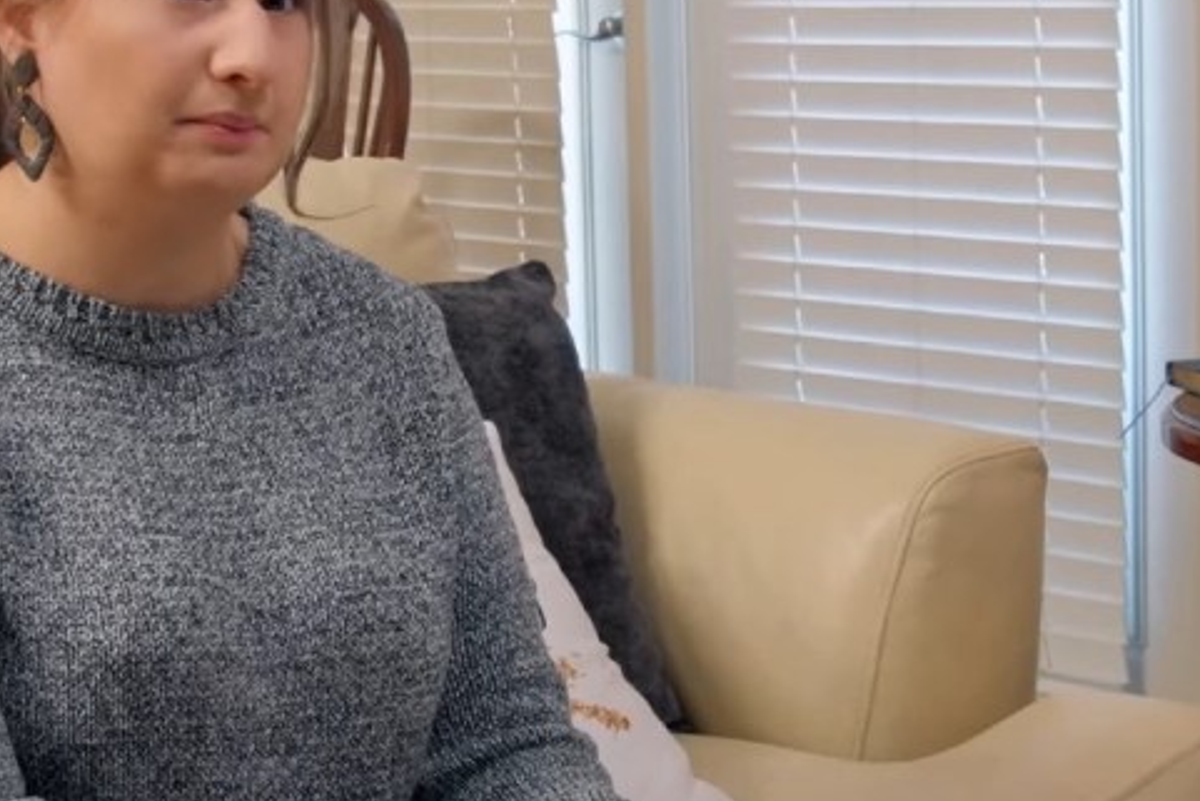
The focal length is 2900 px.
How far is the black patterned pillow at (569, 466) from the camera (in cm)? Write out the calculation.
Opposite edges: (484, 276), (686, 728)
True size ~ 38.3 cm
Size in pixels = sqrt((686 - 484)**2 + (728 - 276)**2) = 495 px
Distance from the camera = focal length * true size / size in pixels = 2900 * 38.3 / 495 = 224.4 cm
